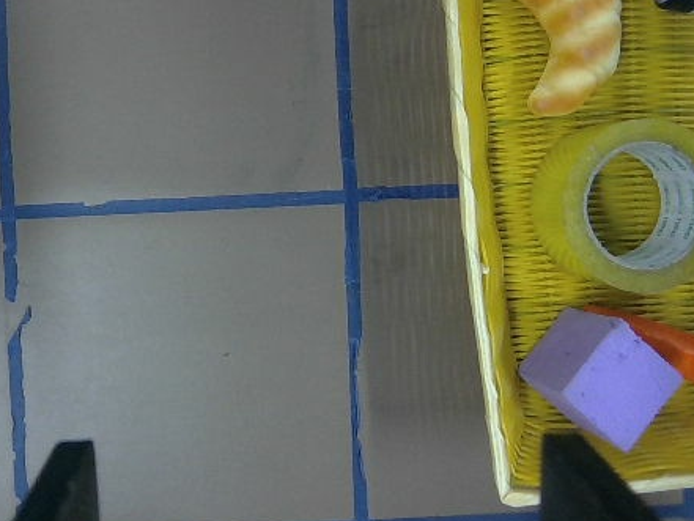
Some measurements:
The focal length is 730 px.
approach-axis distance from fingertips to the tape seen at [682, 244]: 31.5 centimeters
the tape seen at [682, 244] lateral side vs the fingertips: right
